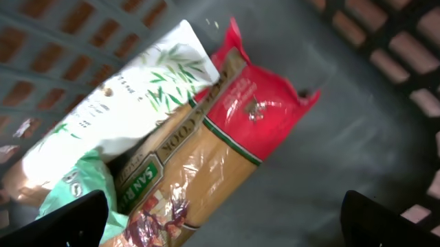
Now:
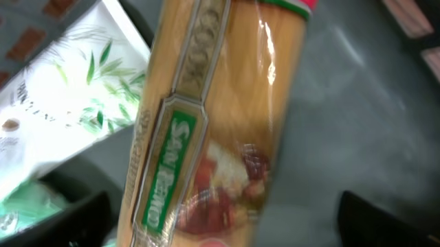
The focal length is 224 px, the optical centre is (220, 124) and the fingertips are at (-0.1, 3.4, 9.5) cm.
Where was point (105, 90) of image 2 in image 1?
[167, 69]
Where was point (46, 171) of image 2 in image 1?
[114, 152]
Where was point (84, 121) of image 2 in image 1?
[150, 93]
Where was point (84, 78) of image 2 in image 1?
[156, 62]
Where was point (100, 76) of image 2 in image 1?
[166, 64]
